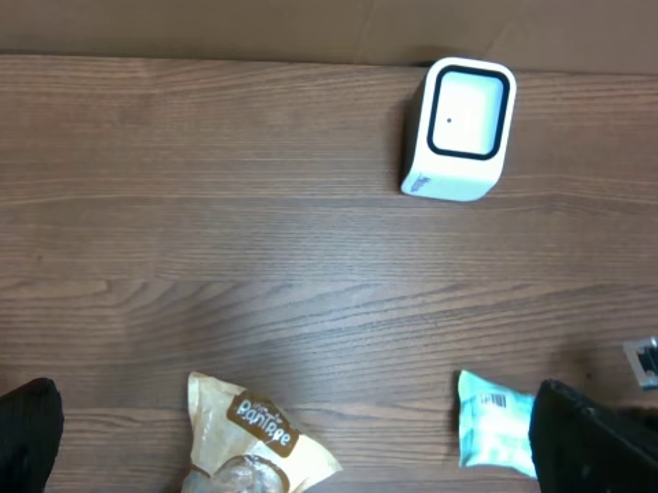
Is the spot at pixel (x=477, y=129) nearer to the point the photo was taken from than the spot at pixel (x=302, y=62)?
yes
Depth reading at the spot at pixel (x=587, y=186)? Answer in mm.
Estimated at 530 millimeters.
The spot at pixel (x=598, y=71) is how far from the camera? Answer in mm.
It's roughly 559 millimeters from the lens.
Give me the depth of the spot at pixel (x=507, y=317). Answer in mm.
About 485 millimeters from the camera.
